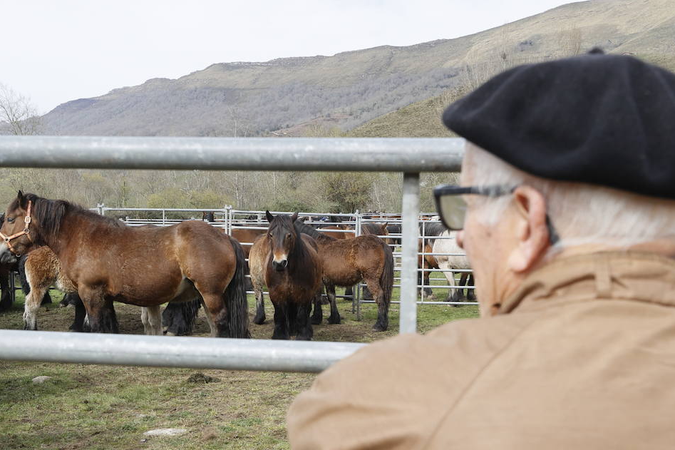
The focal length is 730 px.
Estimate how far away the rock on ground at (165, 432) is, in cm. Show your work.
Edge pixels: (144, 432), (187, 431)
Real span ~ 37.1 cm
Span in the image = sqrt((187 - 144)**2 + (432 - 431)**2) = 43 px
Distance from the camera = focal length * real span / span in the image = 730 * 37.1 / 43 = 629.8 cm
